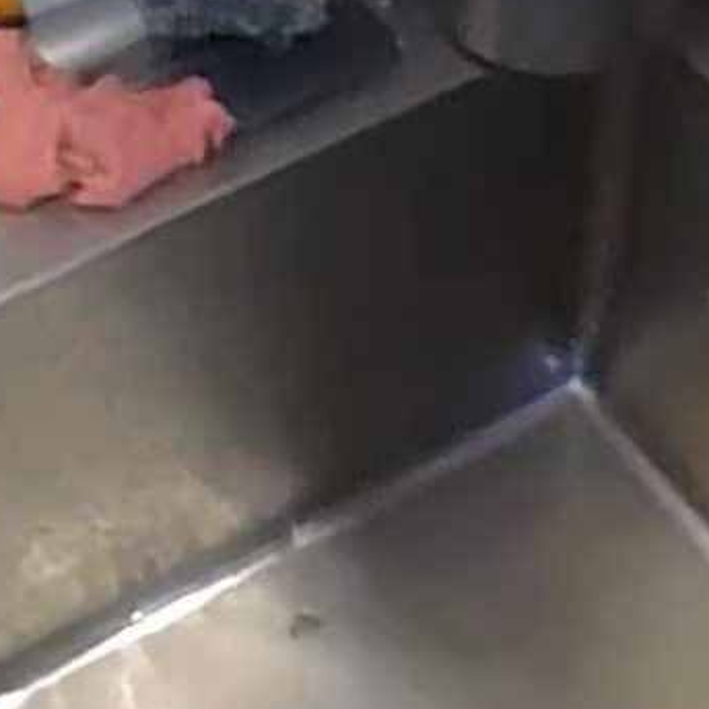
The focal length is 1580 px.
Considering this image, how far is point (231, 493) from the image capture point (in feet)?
3.350

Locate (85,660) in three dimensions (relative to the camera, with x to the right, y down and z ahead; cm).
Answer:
(-17.4, 19.8, 101.3)

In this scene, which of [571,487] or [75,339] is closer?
[75,339]

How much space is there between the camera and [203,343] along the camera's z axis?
908mm

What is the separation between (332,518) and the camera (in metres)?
1.072

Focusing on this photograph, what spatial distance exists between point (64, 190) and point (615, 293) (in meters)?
0.404

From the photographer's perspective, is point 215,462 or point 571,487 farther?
point 571,487

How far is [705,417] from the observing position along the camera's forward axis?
112.0cm

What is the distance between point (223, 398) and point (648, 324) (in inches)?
11.79

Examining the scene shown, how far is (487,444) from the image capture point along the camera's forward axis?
110.7 cm

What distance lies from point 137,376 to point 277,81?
0.184 meters

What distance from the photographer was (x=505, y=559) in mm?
1111

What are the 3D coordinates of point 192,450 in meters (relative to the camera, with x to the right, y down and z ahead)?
(-0.100, 0.059, 0.970)

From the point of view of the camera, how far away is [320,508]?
42.18 inches

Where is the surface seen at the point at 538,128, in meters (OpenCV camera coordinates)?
(0.104, -0.127, 0.892)

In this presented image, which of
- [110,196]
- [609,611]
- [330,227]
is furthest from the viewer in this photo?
[609,611]

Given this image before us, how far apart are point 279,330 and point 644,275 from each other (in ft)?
0.801

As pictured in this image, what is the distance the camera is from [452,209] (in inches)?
37.25

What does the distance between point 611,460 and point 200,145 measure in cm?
43.2

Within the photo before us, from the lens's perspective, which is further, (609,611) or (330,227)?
(609,611)

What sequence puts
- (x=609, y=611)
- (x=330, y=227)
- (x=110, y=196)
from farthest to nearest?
(x=609, y=611) → (x=330, y=227) → (x=110, y=196)

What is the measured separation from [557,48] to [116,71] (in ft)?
0.763

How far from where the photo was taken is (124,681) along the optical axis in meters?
1.010
